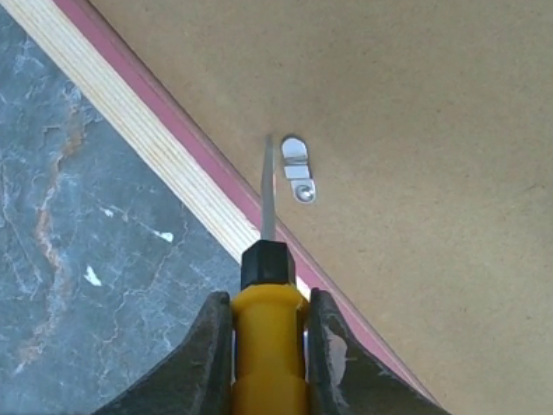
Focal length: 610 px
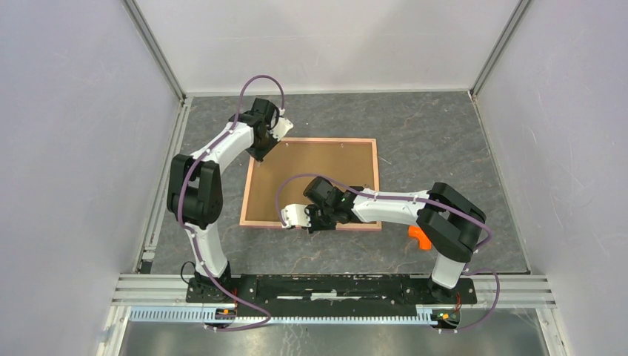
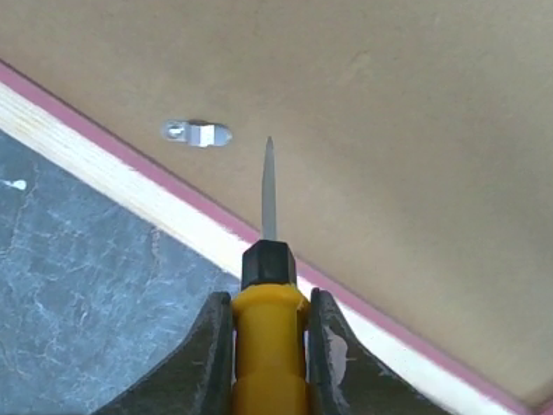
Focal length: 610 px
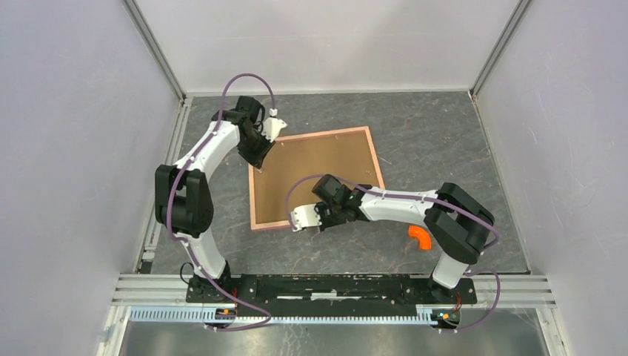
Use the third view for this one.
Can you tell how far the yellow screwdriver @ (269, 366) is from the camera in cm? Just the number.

11.1

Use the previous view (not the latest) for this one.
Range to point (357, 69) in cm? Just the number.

19.9

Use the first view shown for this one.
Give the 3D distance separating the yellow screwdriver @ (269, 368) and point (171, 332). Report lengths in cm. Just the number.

16.2

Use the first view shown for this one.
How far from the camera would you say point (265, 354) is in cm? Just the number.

11.3

